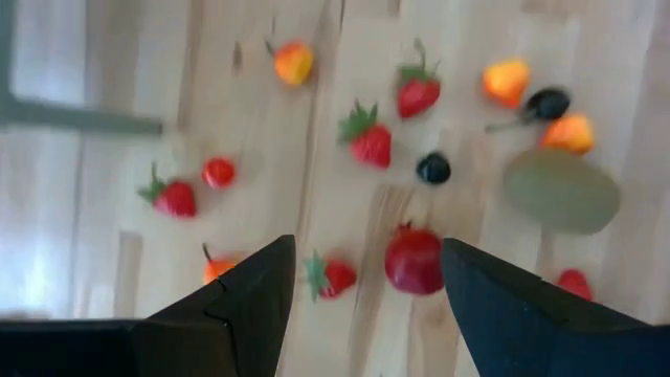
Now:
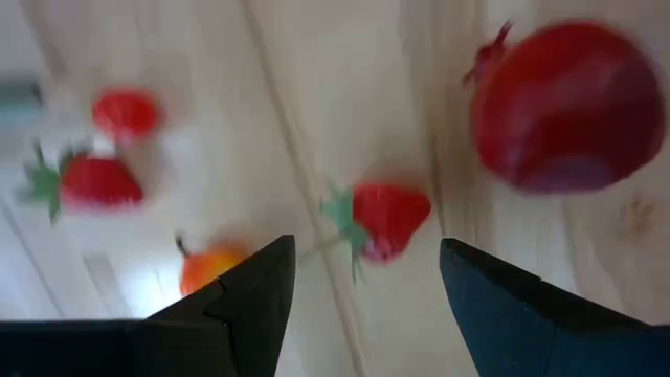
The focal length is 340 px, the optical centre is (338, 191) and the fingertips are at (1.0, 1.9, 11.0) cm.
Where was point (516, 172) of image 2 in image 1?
[396, 281]
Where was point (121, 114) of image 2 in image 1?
[220, 174]
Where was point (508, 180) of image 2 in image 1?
[392, 283]
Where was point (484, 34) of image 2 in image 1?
[403, 219]
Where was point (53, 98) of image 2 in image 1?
[171, 140]
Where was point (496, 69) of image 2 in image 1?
[401, 239]
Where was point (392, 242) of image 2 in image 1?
[336, 290]
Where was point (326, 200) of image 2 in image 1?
[308, 257]
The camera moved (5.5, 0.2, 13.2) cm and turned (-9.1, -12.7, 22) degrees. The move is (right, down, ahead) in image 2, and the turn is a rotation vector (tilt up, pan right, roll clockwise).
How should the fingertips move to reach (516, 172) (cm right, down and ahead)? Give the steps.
In image 1: (396, 281)
Lens distortion: small
Corrected for the turn = (396, 281) rotated by (9.1, 12.7, -22) degrees = (495, 186)
Parallax in x = 495 − 516 = -21 px
Pixels from centre = 495 − 338 = 157 px
Depth = (focal length × move right − pixels from centre × move ahead) ÷ parallax = (340 × 5.5 − 157 × 13.2) ÷ (-21) = (1870 − 2072.4) ÷ (-21) = -202.4 ÷ (-21) = 9.6 cm
Right of the camera = (x − centre x) × depth ÷ focal length = (516 − 338) × 9.6 ÷ 340 = 5.0 cm
Down from the camera = (y − centre y) × depth ÷ focal length = (172 − 191) × 9.6 ÷ 340 = -0.5 cm
From the fingertips = (right, down, depth) − fingertips = (5.0, -0.5, 9.6) − (1.0, 1.9, 11.0) = (4.0, -2.4, -1.4) cm
Between the fingers? no
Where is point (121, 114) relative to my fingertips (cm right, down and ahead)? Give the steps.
In image 1: (220, 174)
Lens distortion: small
Corrected for the turn = (220, 174) rotated by (9.1, 12.7, -22) degrees = (289, 152)
Parallax in x = 289 − 121 = 168 px
Pixels from centre = 289 − 338 = -49 px
Depth = (focal length × move right − pixels from centre × move ahead) ÷ parallax = (340 × 5.5 − (-49) × 13.2) ÷ 168 = (1870 − (-646.8)) ÷ 168 = 2516.8 ÷ 168 = 15.0 cm
Right of the camera = (x − centre x) × depth ÷ focal length = (121 − 338) × 15.0 ÷ 340 = -9.6 cm
Down from the camera = (y − centre y) × depth ÷ focal length = (114 − 191) × 15.0 ÷ 340 = -3.4 cm
From the fingertips = (right, down, depth) − fingertips = (-9.6, -3.4, 15.0) − (1.0, 1.9, 11.0) = (-10.6, -5.3, 4.0) cm
Between the fingers? no
